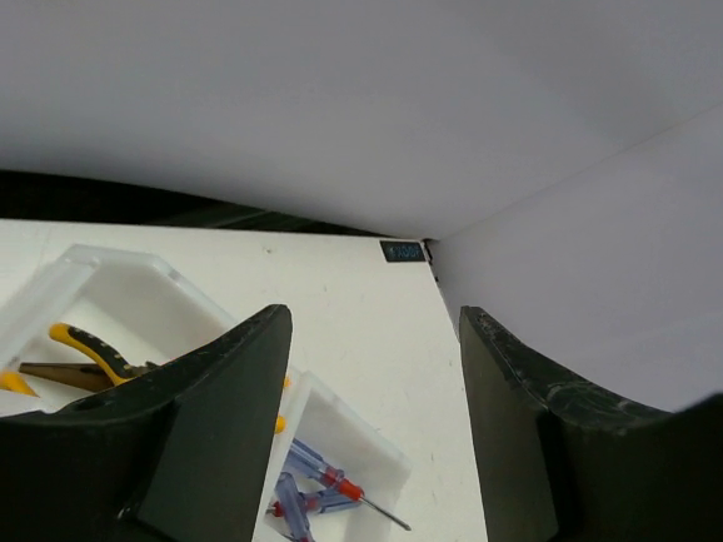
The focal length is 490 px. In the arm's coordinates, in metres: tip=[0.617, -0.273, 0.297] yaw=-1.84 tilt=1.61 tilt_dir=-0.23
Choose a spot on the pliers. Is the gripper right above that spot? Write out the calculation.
Pliers: at (89, 351)
Spot straight below the gripper: (26, 498)
Offset right in the image ≈ -0.016 m, ignoring height (the point only appears right of the landing spot because of the viewpoint)
Offset up in the image ≈ 0.071 m
Image right, in the arm's axes = (cos(yaw), sin(yaw)) = (cos(-1.84), sin(-1.84)) = (-0.266, -0.964)
Image up, in the arm's axes = (-sin(yaw), cos(yaw)) = (0.964, -0.266)
Move = offset right × image right + offset up × image up = -0.016 × (-0.266, -0.964) + 0.071 × (0.964, -0.266) = (0.073, -0.003) m
Target = tip + move = (0.617, -0.273) + (0.073, -0.003) = (0.690, -0.276) m
Length of the move = √(0.073² + (-0.003)²) = 0.073 m
Lined up (within 0.02 m)? 0.073 ≥ 0.02, so no
